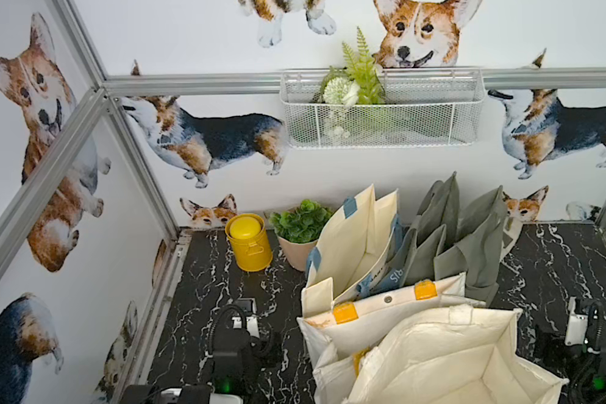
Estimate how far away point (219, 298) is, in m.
1.099
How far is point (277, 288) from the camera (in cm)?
111.7
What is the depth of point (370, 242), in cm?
112.9
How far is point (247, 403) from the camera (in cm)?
72.5
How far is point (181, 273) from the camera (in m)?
1.154
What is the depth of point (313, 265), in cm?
84.7
